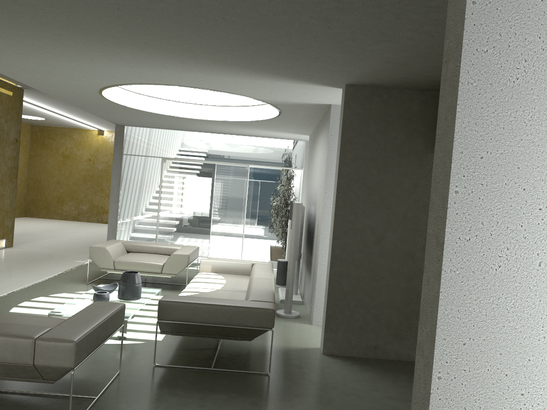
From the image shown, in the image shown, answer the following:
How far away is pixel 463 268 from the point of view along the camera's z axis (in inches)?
69.6

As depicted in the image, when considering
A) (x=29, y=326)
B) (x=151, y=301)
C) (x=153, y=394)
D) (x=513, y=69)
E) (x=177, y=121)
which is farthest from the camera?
(x=177, y=121)

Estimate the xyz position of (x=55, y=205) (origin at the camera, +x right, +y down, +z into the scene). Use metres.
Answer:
(-7.72, 0.03, 16.80)

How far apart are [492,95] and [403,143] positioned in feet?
9.83

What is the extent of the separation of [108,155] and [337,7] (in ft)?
50.2

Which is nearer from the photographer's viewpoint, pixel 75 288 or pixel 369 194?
pixel 369 194

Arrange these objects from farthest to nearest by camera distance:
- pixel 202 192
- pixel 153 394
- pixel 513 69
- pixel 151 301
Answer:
pixel 202 192 > pixel 151 301 > pixel 153 394 > pixel 513 69

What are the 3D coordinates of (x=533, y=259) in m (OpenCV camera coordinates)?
(0.97, 0.20, 1.77)

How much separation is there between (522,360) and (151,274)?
5891 mm

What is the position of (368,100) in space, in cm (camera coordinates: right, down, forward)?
(94, -104, 469)

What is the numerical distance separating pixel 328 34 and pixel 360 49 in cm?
37

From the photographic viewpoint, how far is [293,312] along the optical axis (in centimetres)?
623

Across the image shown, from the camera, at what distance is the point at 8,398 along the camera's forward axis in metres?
3.28

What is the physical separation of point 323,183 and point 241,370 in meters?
2.56

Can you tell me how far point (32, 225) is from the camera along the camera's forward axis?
1432 cm

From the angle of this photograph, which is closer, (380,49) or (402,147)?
(380,49)

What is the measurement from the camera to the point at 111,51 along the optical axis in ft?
13.8

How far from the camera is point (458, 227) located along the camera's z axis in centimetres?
176

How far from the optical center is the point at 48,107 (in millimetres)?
12136

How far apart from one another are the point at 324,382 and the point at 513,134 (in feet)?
9.55

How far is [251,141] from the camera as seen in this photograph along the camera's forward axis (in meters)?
9.69

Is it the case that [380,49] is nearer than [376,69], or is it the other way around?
[380,49]

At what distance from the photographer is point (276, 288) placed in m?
7.86
